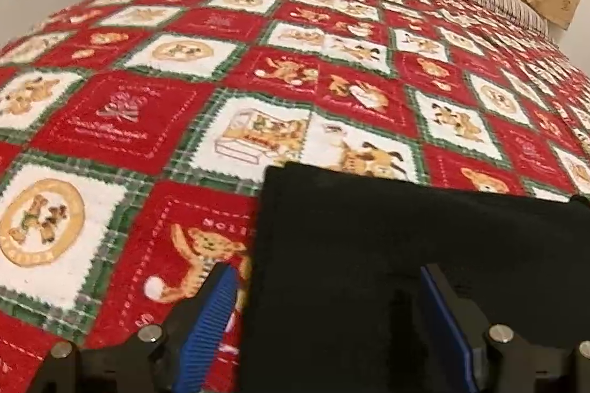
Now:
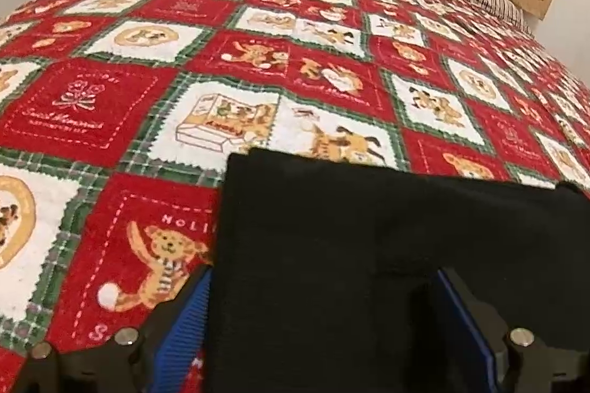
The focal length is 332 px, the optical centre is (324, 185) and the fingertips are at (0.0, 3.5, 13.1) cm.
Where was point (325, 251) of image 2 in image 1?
[347, 258]
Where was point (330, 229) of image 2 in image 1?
[352, 238]
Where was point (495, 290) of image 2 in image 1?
[500, 301]
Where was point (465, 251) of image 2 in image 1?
[472, 260]
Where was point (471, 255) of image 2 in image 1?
[478, 267]
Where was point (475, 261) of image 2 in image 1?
[482, 272]
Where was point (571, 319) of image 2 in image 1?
[572, 325]
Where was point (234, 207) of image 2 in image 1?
[268, 215]
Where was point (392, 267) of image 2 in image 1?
[406, 275]
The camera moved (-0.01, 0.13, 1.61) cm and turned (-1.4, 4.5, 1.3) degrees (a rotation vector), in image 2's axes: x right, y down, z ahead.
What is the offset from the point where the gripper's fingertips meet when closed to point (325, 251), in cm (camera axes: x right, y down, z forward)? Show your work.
In image 1: (347, 258)
Lens distortion: small
Without the rotation = (347, 258) rotated by (1.4, -4.5, -1.3) degrees = (322, 249)
Disparity in x = 322 - 325 = -3 px, too small to triangulate
Estimated depth ≈ 10.9 cm
Right of the camera = (x - centre x) · depth / focal length = (325 - 324) · 10.9 / 332 = 0.0 cm
Down from the camera = (y - centre y) · depth / focal length = (251 - 185) · 10.9 / 332 = 2.2 cm
Offset = (right, down, depth) - fingertips = (0.0, 2.2, 10.9) - (0.0, 3.5, 13.1) = (0.0, -1.3, -2.2) cm
Would the fingertips close on that exact spot? maybe
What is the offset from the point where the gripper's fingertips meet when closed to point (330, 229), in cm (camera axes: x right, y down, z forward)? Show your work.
In image 1: (352, 238)
Lens distortion: small
Without the rotation = (352, 238) rotated by (1.4, -4.5, -1.3) degrees = (327, 229)
Disparity in x = 327 - 330 = -3 px, too small to triangulate
Estimated depth ≈ 11.4 cm
Right of the camera = (x - centre x) · depth / focal length = (330 - 324) · 11.4 / 332 = 0.2 cm
Down from the camera = (y - centre y) · depth / focal length = (229 - 185) · 11.4 / 332 = 1.5 cm
Offset = (right, down, depth) - fingertips = (0.2, 1.5, 11.4) - (0.0, 3.5, 13.1) = (0.2, -2.0, -1.7) cm
Would the fingertips close on that exact spot? no
